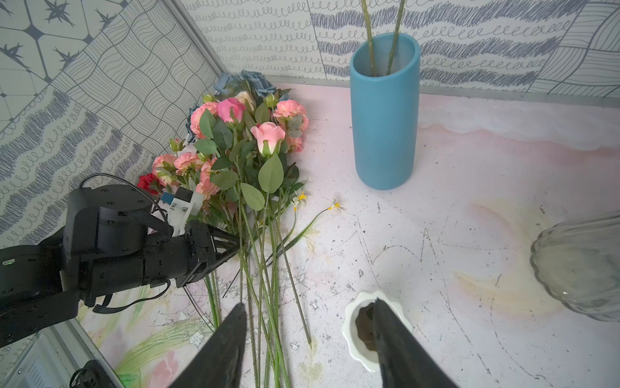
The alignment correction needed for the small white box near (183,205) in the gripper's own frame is 20.8 cm left and 9.5 cm down.
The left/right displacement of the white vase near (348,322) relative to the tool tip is 3.2 cm right.
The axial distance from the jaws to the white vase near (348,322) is 4.8 cm.
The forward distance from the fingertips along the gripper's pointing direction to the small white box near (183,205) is 24.8 cm.
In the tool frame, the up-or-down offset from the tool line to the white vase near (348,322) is 7.7 cm down.
